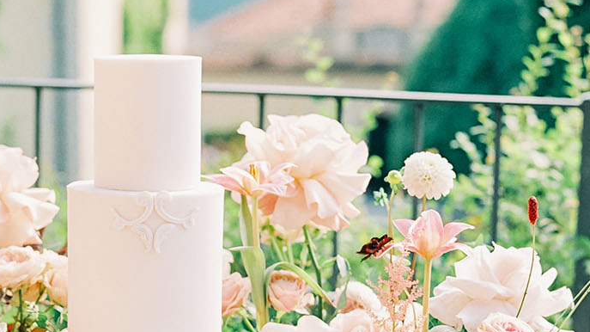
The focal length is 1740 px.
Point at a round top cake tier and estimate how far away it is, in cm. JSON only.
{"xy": [148, 122], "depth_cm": 167.7}
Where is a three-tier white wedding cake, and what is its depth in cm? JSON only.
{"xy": [149, 302], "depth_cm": 167.8}
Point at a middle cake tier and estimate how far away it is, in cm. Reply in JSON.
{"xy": [144, 280], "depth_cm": 167.6}
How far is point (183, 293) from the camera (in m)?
1.687
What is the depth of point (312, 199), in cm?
176.7
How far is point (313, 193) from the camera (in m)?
1.768
